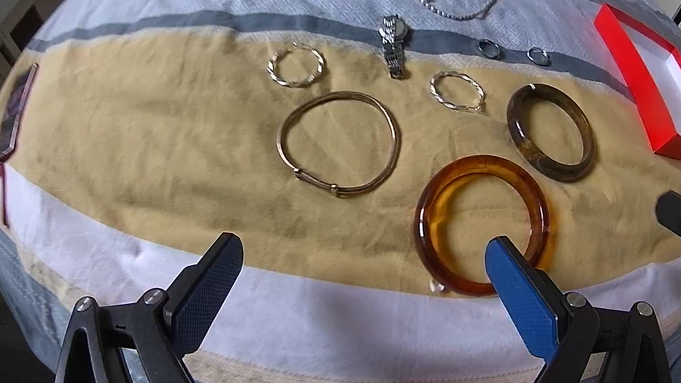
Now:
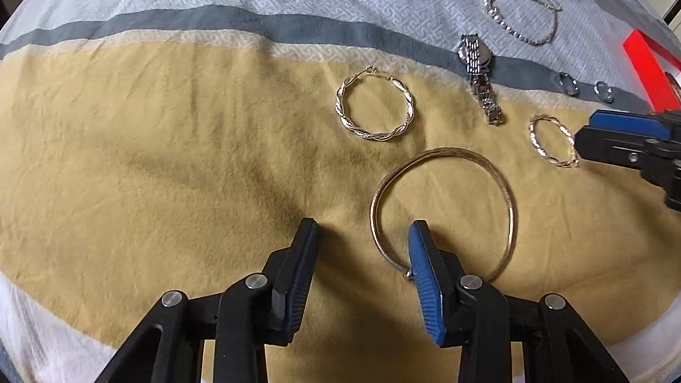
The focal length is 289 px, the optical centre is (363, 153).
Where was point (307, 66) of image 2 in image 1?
[257, 45]
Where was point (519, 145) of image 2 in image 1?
[414, 92]
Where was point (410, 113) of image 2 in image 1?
[319, 70]
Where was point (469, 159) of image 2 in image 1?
[363, 101]
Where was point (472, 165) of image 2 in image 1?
[366, 105]
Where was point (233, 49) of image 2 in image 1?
[211, 36]
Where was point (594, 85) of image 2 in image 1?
[527, 51]
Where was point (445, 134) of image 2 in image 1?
[344, 83]
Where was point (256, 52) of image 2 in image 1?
[225, 37]
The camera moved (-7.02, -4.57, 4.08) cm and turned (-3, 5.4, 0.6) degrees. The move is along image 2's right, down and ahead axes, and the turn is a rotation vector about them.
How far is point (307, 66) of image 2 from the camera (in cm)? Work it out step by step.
Match in image 1: (257, 45)
Lens distortion: too large to triangulate
Depth ≈ 14.1 cm
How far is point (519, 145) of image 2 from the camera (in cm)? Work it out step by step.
Match in image 1: (414, 92)
Lens distortion: too large to triangulate
Depth ≈ 14.4 cm
